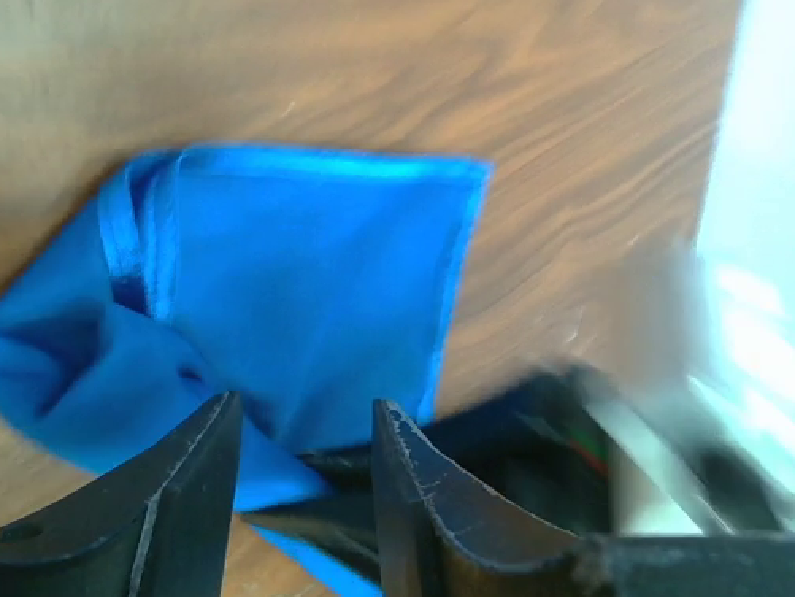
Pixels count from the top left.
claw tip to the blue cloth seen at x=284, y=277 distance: 3.4 in
